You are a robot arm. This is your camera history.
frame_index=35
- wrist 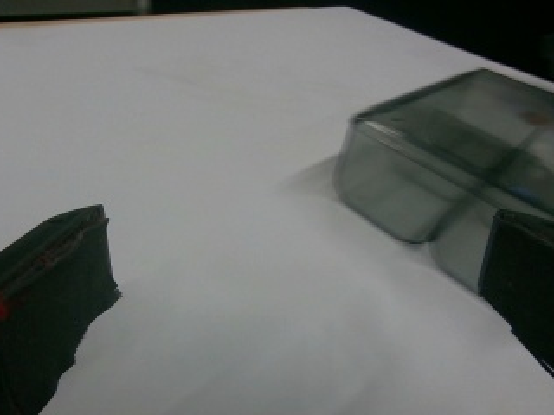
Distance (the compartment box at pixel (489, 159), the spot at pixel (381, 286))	174 mm.
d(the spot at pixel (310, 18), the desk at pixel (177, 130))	379 mm.
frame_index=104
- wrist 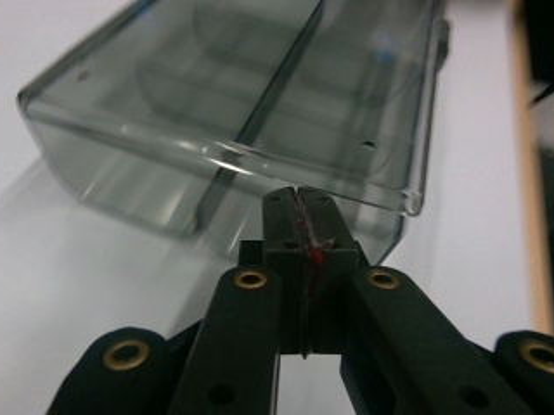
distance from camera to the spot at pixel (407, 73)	225 mm.
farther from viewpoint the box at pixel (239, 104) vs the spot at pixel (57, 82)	The box at pixel (239, 104).
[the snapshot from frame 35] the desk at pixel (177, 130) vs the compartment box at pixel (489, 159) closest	The desk.
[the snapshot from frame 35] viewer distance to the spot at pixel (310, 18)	532 mm.
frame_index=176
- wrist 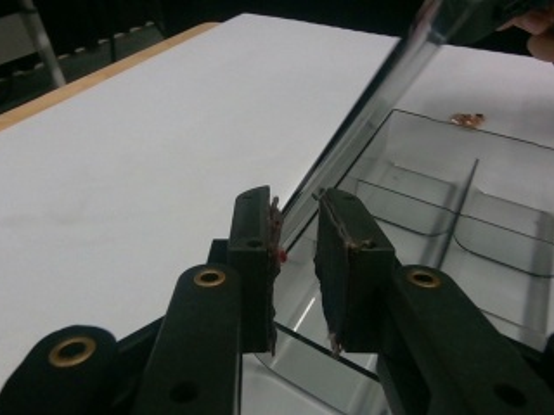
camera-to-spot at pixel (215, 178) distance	277 mm.
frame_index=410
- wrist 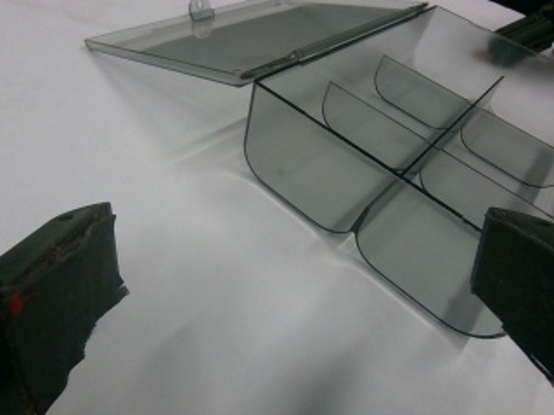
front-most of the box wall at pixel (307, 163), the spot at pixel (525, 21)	The box wall at pixel (307, 163).
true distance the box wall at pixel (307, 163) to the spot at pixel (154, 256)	67 mm.
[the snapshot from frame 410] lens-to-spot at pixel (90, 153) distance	161 mm.
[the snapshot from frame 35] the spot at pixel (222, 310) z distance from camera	149 mm.
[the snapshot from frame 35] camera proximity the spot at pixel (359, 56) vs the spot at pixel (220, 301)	The spot at pixel (220, 301).
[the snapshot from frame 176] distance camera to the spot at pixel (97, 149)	307 mm.
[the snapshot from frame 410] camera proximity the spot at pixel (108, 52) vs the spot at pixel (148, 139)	The spot at pixel (148, 139).
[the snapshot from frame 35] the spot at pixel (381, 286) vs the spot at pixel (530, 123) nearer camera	The spot at pixel (381, 286).
